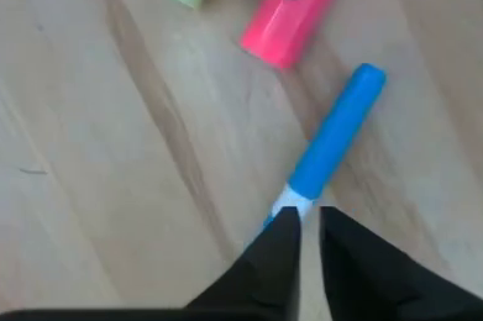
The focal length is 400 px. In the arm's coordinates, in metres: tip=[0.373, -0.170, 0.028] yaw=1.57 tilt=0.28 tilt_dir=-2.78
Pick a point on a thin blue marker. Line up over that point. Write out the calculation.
Thin blue marker: at (327, 148)
Where the gripper would land: (304, 202)
Gap right in the picture ≈ 0.007 m
Gap up in the picture ≈ 0.018 m
Picture right, in the arm's axes = (cos(yaw), sin(yaw)) = (cos(1.57), sin(1.57)) = (0.001, 1.000)
Picture up, in the arm's axes = (-sin(yaw), cos(yaw)) = (-1.000, 0.001)
Move = gap right * picture right + gap up * picture up = 0.007 * (0.001, 1.000) + 0.018 * (-1.000, 0.001) = (-0.018, 0.007) m
Goal = tip + move = (0.373, -0.170) + (-0.018, 0.007) = (0.355, -0.163) m
Distance to move = sqrt((-0.018)^2 + 0.007^2) = 0.019 m
Lined up before moving (within 0.02 m)? 0.019 < 0.02, so yes
